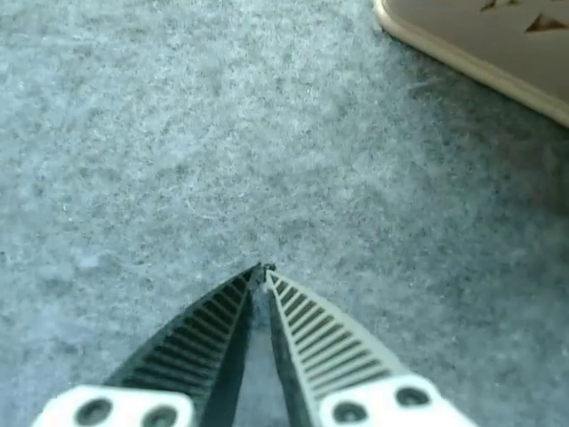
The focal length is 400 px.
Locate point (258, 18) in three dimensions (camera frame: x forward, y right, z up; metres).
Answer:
(0.163, -0.011, 0.079)

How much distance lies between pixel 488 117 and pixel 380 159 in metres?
0.043

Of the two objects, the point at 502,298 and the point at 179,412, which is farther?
the point at 502,298

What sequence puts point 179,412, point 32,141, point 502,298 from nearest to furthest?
point 179,412 → point 502,298 → point 32,141

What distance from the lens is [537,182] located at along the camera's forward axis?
14.4 cm

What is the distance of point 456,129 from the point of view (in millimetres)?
149

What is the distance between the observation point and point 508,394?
0.132 meters

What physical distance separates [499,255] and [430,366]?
45 millimetres

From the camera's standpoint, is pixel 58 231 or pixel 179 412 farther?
pixel 58 231

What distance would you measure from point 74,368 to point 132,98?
0.103 metres

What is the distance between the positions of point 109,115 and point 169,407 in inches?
4.89

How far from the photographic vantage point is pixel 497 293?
13.8 centimetres

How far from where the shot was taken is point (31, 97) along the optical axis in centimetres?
16.4

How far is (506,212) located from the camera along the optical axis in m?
0.142

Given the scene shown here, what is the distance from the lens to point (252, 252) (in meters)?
0.146

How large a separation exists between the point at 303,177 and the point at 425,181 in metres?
0.044

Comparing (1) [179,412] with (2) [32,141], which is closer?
(1) [179,412]

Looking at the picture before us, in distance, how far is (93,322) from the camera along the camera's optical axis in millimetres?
145

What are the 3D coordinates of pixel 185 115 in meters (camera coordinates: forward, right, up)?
(0.158, -0.039, 0.038)

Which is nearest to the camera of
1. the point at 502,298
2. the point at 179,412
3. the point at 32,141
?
the point at 179,412

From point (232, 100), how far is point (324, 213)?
5.8 centimetres

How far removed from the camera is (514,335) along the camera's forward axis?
13.5 centimetres

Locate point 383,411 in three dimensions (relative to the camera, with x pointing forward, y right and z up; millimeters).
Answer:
(72, 18, -35)
